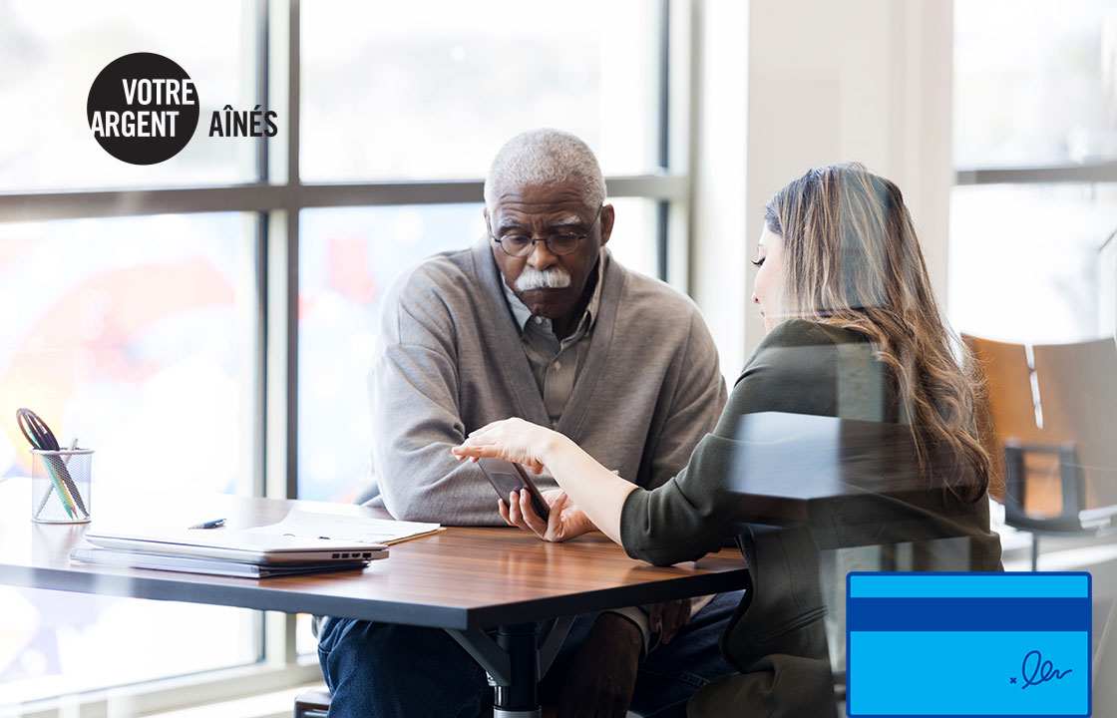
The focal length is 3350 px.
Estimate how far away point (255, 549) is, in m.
3.653
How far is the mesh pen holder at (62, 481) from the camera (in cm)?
390.0
